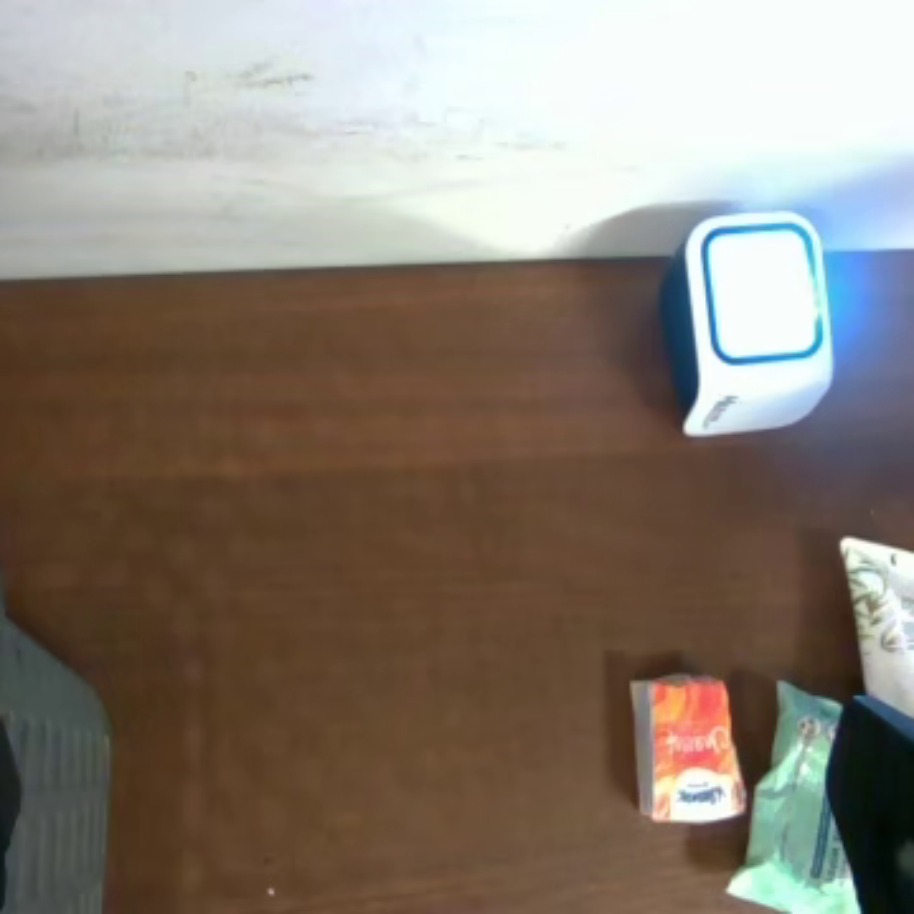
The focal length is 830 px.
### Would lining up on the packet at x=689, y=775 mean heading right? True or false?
True.

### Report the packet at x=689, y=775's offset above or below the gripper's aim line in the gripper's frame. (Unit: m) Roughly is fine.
Down 0.29 m.

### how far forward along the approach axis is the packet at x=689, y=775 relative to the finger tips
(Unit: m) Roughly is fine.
0.26 m.

